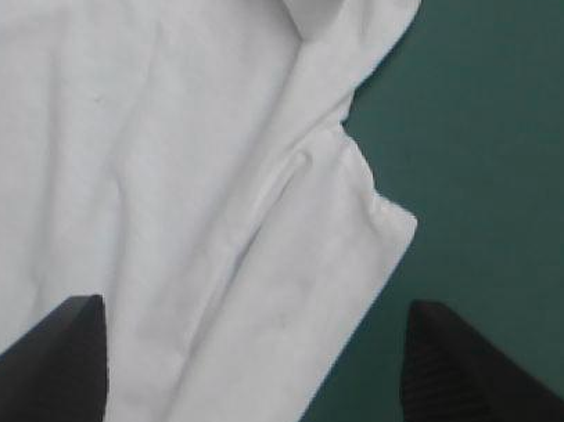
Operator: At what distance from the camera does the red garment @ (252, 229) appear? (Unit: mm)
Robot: Not found
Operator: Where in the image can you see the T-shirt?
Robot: (15, 75)
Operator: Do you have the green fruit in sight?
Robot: No
